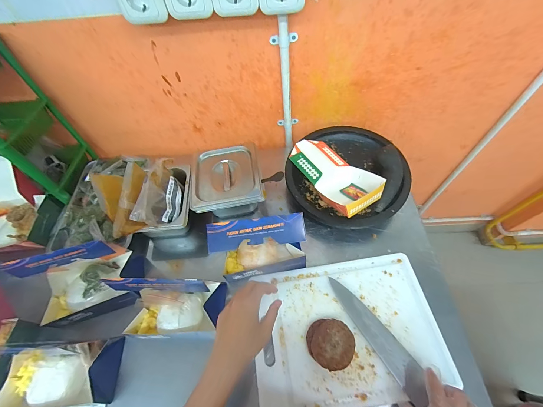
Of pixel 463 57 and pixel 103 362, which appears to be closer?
pixel 103 362

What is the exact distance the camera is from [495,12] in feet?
1.694

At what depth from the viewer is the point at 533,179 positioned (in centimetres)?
103.0

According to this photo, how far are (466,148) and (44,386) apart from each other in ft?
4.145

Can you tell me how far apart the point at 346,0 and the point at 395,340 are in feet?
2.140

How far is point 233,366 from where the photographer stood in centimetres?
32.3

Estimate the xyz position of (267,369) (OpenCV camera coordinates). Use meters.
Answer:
(-0.006, 0.304, 0.455)

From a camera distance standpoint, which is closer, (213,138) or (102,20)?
(102,20)

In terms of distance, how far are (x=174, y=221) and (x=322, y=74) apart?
0.493m

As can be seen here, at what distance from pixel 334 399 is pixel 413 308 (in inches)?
8.77

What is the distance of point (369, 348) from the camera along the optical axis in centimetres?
45.7

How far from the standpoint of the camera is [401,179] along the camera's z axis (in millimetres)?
574

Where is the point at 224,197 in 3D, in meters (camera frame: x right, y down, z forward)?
(-0.106, -0.014, 0.560)

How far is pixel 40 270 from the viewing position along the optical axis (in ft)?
1.539

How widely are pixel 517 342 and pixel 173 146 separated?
1.822 metres

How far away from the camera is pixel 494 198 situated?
1180 mm

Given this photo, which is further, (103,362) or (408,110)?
(408,110)

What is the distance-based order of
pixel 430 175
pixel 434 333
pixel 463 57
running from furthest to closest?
pixel 430 175 → pixel 463 57 → pixel 434 333

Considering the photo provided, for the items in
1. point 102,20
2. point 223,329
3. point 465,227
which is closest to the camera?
point 223,329

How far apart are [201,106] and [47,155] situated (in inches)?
18.95

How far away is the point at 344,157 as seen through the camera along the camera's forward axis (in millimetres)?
668

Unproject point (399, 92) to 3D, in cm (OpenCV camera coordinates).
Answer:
(33.9, -29.6, 66.0)

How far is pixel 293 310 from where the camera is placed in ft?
1.639
